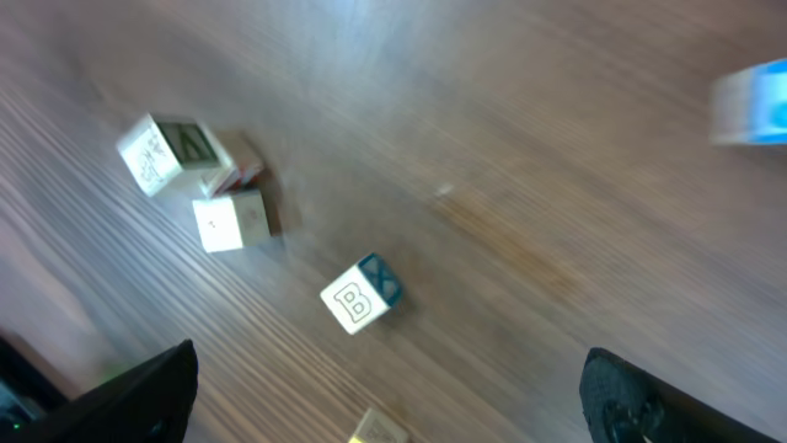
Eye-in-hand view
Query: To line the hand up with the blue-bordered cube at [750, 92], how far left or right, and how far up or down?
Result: right: 13.8 cm, then up: 5.3 cm
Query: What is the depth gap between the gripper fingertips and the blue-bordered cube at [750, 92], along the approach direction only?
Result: approx. 8.7 cm
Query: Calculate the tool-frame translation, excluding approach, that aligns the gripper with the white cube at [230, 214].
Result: left: 9.4 cm, then down: 2.3 cm
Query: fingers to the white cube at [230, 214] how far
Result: approx. 17.1 cm
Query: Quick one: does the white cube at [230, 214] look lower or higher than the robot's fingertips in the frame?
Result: higher
